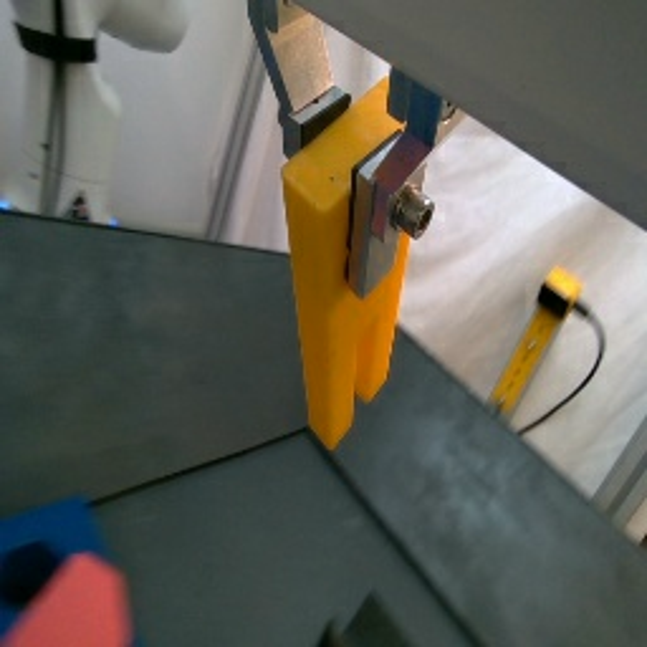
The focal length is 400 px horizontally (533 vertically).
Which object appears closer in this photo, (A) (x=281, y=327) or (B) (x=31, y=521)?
(B) (x=31, y=521)

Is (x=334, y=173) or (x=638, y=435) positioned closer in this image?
(x=334, y=173)

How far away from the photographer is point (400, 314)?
75.3cm

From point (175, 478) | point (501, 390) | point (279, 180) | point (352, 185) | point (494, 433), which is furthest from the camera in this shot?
point (279, 180)

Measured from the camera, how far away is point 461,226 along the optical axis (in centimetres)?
70.7

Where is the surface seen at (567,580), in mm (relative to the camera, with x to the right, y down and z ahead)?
(305, 231, 475)

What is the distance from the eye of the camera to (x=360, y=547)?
50.1 centimetres

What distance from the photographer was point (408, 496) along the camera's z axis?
0.547 m

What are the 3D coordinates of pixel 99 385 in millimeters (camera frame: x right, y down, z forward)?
(-215, 44, 391)

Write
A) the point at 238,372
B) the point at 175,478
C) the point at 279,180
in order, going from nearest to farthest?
the point at 175,478, the point at 238,372, the point at 279,180

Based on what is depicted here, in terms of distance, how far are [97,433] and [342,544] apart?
296mm

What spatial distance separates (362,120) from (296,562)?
404 mm

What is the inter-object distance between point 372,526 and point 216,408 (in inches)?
9.54

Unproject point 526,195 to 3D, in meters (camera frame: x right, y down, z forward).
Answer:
(0.344, -0.160, 0.641)

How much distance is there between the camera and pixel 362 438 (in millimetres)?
595

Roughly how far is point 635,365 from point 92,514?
2.273 ft

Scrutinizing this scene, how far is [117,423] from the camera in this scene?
40.0 centimetres

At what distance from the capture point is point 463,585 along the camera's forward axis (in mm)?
490

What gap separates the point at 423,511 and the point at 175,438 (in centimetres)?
33.1

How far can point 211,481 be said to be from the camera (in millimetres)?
467

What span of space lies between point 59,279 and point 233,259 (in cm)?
21.6

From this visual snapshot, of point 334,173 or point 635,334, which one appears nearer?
point 334,173

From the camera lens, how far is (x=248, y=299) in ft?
1.813
